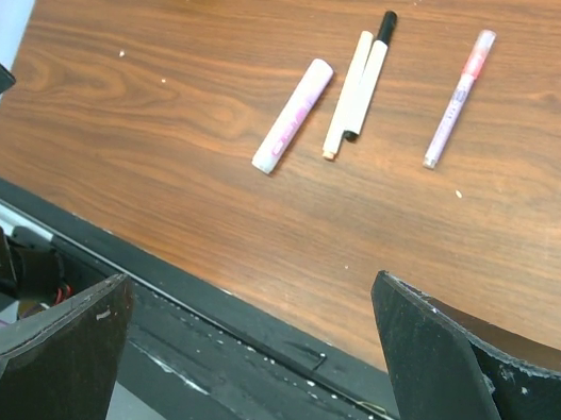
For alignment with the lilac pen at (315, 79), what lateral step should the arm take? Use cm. 5.9 cm to the right or so.
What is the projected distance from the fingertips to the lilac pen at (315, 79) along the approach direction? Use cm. About 28.4 cm.
